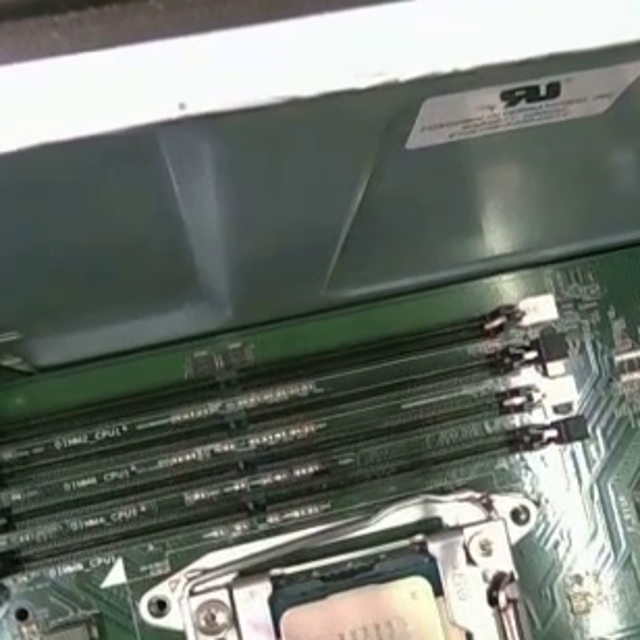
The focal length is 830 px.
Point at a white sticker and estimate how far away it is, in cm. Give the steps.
Pixel: (578, 94)
Endpoints: (414, 124), (627, 86)
Size in pixels = sqrt((627 - 414)^2 + (124 - 86)^2) = 216 px
Actual size ≈ 2.9 cm
Distance from the camera = focal length * actual size / size in pixels = 830 * 2.9 / 216 = 11.1 cm
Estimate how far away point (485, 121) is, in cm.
11.0
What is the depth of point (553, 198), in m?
0.16
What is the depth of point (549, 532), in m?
0.21
